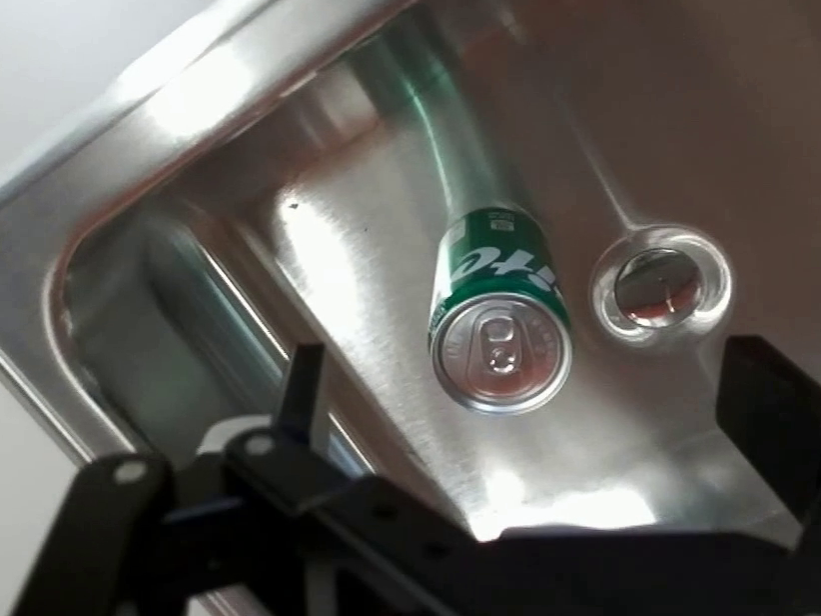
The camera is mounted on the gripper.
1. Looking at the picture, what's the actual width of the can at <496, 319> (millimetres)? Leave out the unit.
50
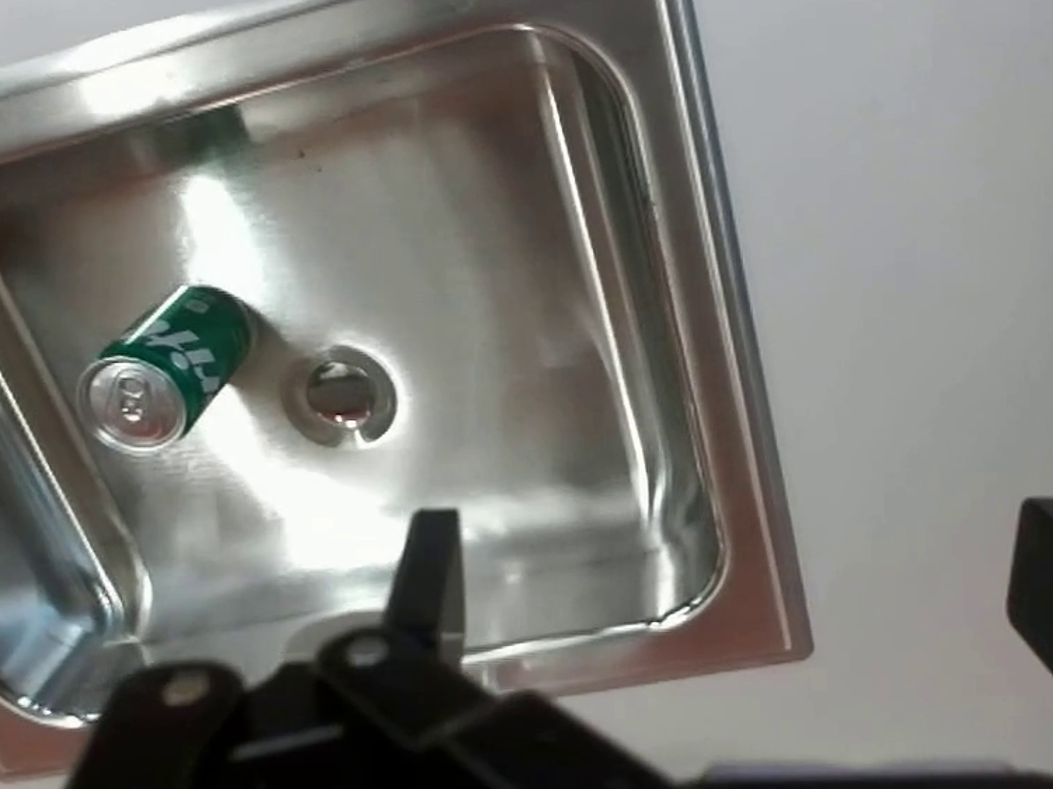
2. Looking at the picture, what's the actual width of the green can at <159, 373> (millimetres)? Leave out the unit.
53
